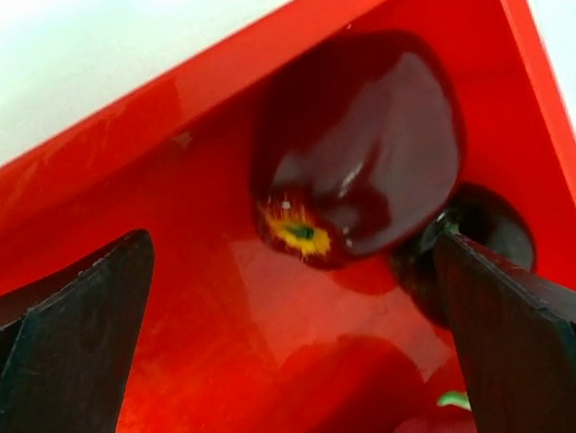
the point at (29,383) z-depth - 82 millimeters.
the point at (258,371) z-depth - 224 millimeters.
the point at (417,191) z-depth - 169 millimeters.
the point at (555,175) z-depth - 198 millimeters.
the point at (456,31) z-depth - 190 millimeters.
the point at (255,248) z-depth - 219 millimeters.
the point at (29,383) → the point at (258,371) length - 150 millimeters.
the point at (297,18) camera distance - 140 millimeters.
